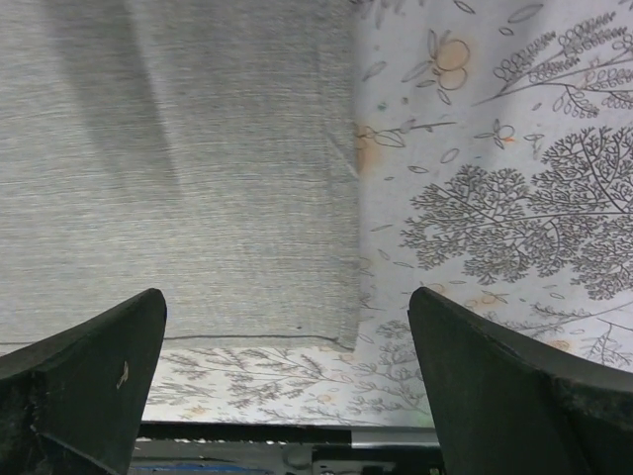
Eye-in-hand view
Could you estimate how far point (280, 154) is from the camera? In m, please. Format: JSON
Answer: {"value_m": 0.160}
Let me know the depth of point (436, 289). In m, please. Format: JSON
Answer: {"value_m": 0.217}
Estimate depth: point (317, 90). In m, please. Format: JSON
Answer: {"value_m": 0.143}
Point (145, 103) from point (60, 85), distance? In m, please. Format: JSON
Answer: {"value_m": 0.029}
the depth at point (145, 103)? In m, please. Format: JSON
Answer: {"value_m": 0.145}
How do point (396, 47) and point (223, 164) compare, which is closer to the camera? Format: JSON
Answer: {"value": "point (396, 47)"}
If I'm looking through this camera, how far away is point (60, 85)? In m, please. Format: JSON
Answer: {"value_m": 0.139}
